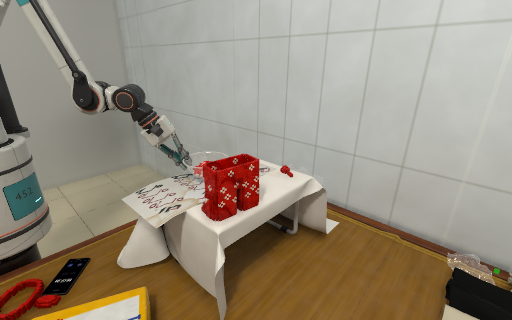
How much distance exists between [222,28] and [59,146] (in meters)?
1.868

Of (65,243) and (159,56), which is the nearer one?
(65,243)

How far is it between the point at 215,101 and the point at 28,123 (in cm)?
164.0

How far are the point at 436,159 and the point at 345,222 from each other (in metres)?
0.440

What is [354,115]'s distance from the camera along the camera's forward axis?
109.1cm

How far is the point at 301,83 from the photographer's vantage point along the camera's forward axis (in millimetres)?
1226

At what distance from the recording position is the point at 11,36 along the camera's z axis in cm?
186.8

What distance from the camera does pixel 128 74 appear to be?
98.82 inches

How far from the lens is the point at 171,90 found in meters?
2.044

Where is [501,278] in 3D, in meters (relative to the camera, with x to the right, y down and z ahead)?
(0.827, 0.399, 0.842)

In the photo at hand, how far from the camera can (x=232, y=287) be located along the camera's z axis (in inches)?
31.35

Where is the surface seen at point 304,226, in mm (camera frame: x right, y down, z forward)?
(214, 293, 1102)

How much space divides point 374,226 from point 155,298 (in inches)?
35.58

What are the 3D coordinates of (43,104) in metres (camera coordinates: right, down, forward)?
(-1.783, -0.466, 2.099)

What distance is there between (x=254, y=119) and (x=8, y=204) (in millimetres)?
1116

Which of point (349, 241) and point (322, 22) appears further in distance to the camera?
point (322, 22)

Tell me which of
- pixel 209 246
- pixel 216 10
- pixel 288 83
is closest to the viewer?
pixel 209 246

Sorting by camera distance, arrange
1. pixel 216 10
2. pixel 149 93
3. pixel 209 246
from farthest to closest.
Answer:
1. pixel 149 93
2. pixel 216 10
3. pixel 209 246

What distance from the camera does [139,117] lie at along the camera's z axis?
0.733 metres

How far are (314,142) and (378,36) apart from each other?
520mm

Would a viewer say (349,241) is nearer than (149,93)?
Yes

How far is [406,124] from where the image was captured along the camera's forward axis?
965mm

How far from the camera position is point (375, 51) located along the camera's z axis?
973 millimetres
